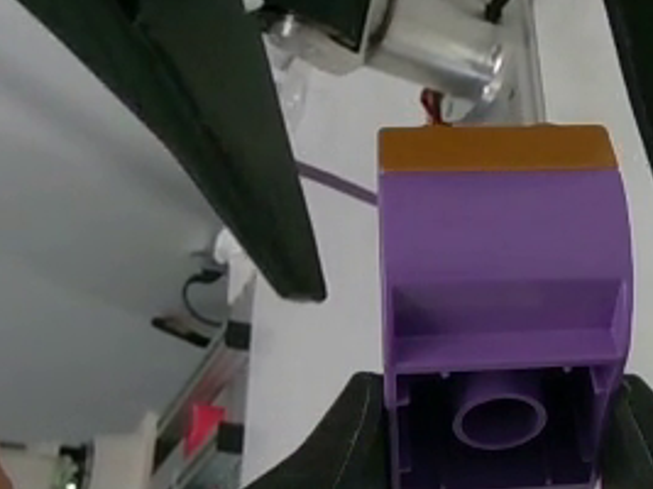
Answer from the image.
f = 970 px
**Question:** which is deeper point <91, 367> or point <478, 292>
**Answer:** Point <91, 367>

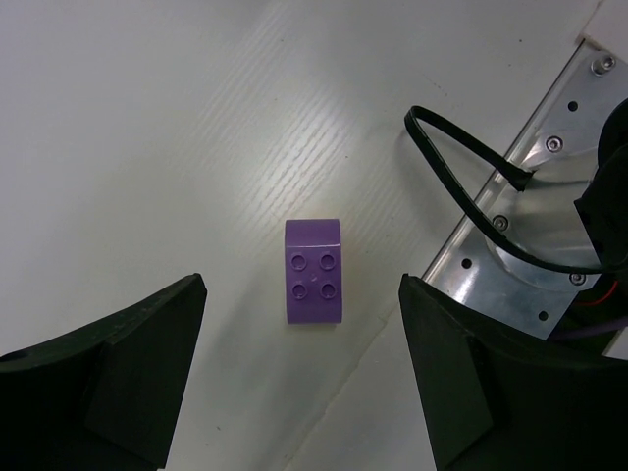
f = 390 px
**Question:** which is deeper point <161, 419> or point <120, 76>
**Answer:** Point <120, 76>

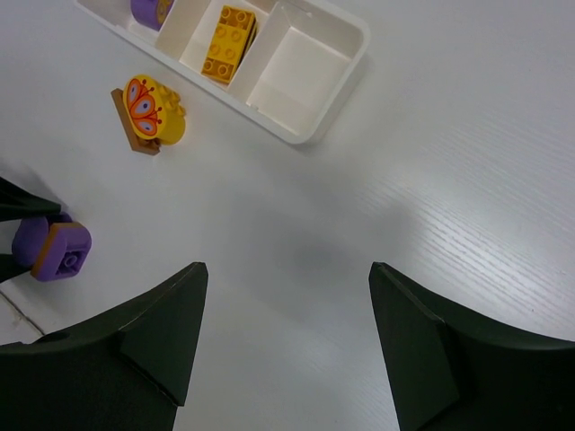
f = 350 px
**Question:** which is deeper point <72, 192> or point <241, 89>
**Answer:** Point <72, 192>

